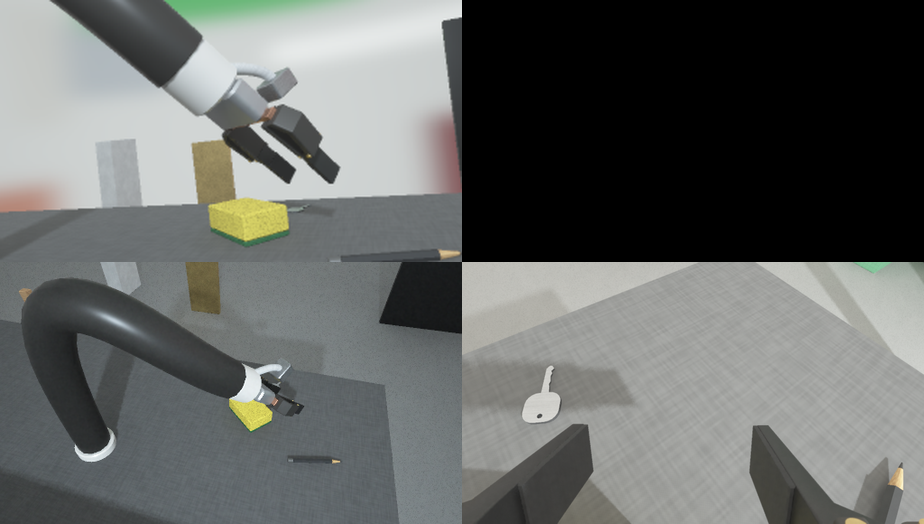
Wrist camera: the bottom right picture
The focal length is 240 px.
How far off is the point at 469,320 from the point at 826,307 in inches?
87.97

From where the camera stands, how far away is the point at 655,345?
0.234 meters

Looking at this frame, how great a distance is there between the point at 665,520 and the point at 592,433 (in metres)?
0.083

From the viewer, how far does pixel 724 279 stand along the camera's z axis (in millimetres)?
297

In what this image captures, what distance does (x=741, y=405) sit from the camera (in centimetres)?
20.3

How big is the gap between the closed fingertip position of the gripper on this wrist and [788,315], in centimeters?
22.7

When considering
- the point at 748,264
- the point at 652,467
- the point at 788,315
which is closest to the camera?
the point at 652,467

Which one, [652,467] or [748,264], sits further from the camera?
[748,264]

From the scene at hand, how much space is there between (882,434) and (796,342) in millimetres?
110

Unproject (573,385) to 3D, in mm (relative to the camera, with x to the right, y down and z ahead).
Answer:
(-103, -7, 205)

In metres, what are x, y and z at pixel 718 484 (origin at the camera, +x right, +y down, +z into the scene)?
(0.018, 0.064, 0.168)

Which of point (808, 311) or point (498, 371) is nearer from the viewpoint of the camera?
point (498, 371)

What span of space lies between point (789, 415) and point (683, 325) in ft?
0.448

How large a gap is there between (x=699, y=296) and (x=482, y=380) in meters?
0.223

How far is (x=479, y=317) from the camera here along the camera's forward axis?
1.415 meters

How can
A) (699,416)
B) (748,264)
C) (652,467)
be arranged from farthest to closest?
(748,264)
(699,416)
(652,467)

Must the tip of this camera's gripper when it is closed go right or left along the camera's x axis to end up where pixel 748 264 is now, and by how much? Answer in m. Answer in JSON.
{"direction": "right", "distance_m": 0.083}

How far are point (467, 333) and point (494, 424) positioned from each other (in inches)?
64.86

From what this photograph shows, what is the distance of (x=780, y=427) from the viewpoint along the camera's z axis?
7.64 inches

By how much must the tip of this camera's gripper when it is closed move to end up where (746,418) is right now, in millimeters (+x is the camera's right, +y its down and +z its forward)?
(54, -4, 88)

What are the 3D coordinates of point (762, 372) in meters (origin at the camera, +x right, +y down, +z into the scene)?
(0.065, -0.019, 0.223)

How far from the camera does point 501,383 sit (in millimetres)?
202

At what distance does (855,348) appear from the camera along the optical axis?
0.246 m

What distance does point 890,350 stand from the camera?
4.773 ft

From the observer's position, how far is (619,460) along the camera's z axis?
17.3 cm

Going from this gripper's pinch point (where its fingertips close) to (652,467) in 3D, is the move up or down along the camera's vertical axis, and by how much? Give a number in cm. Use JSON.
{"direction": "down", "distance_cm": 2.8}
